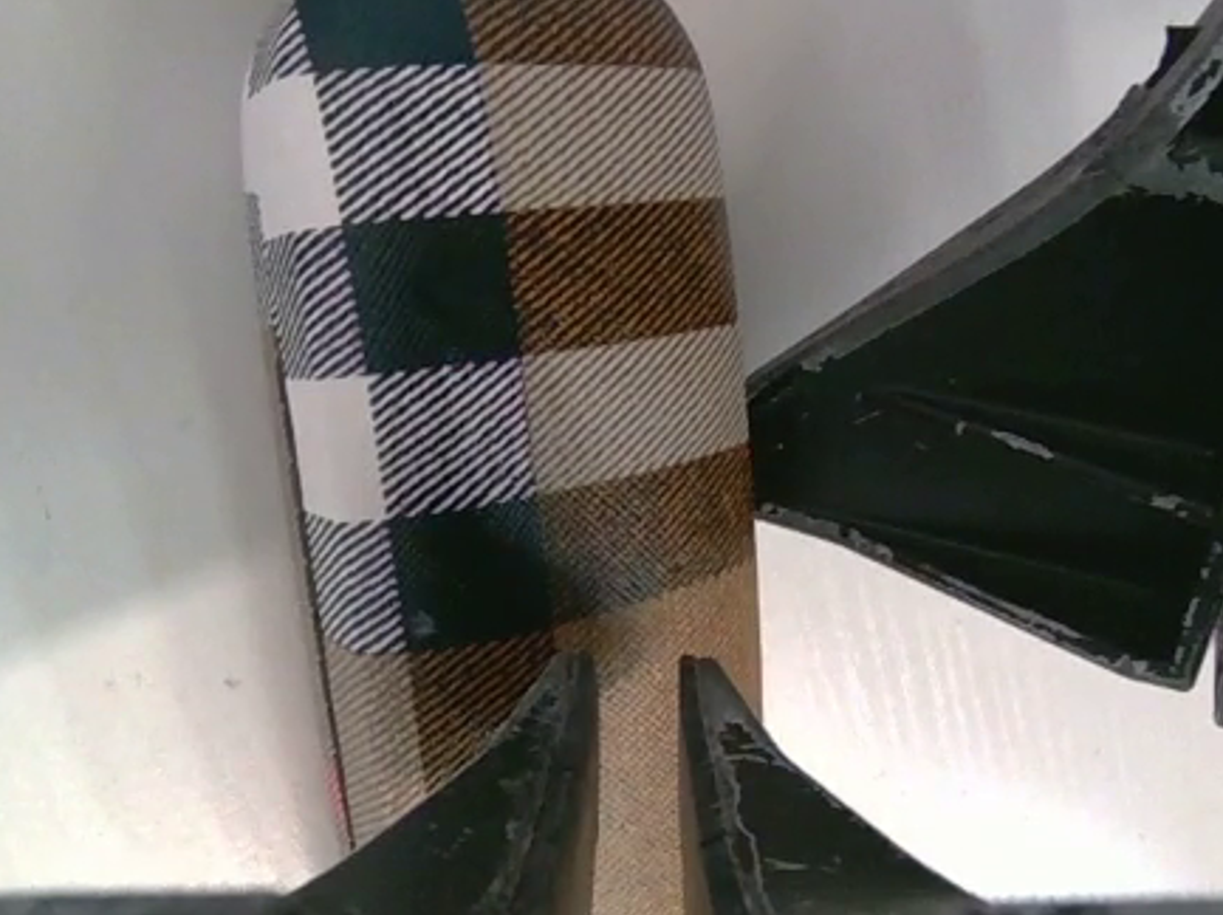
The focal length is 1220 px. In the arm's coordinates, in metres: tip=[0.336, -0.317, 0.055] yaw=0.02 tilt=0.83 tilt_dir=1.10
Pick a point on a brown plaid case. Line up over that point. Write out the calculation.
Brown plaid case: at (478, 128)
Where the gripper would land: (617, 673)
Offset right in the picture ≈ -0.017 m
Offset up in the picture ≈ 0.065 m
Picture right, in the arm's axes = (cos(yaw), sin(yaw)) = (cos(0.02), sin(0.02)) = (1.000, 0.020)
Picture up, in the arm's axes = (-sin(yaw), cos(yaw)) = (-0.020, 1.000)
Move = offset right · picture right + offset up · picture up = -0.017 · (1.000, 0.020) + 0.065 · (-0.020, 1.000) = (-0.018, 0.065) m
Goal = tip + move = (0.336, -0.317) + (-0.018, 0.065) = (0.318, -0.252) m
Length of the move = √((-0.018)² + 0.065²) = 0.067 m
Lined up before the move (within 0.02 m)? 0.067 ≥ 0.02, so no
